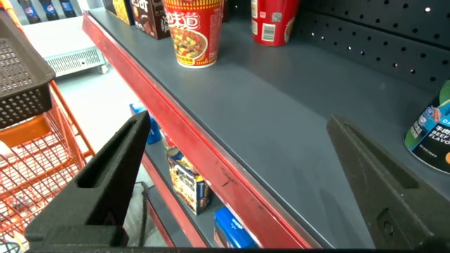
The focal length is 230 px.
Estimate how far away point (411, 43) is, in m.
0.35
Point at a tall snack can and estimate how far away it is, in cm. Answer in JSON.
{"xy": [194, 15], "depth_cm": 33.2}
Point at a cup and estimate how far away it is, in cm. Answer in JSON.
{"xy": [274, 13], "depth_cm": 41.9}
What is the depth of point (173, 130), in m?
0.33
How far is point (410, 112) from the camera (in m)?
0.31
